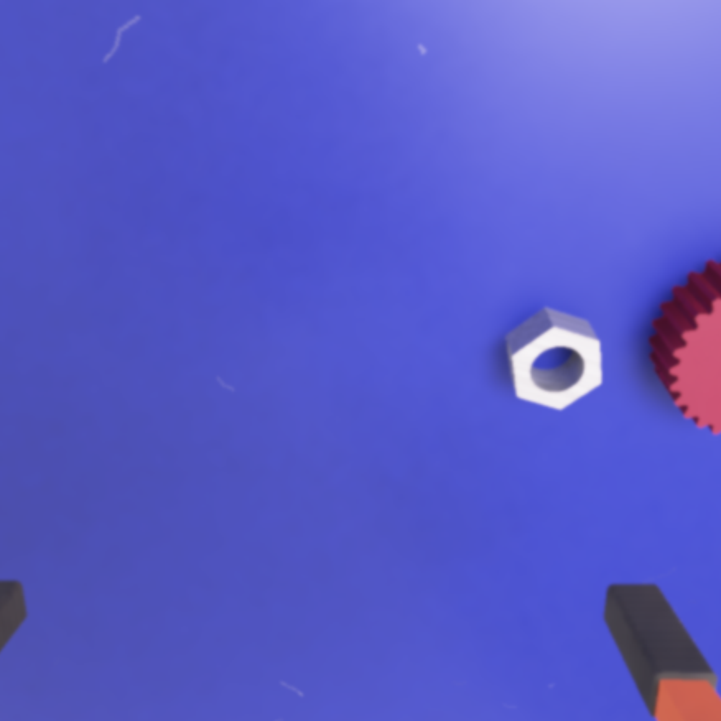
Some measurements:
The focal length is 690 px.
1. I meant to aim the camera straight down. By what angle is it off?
31 deg
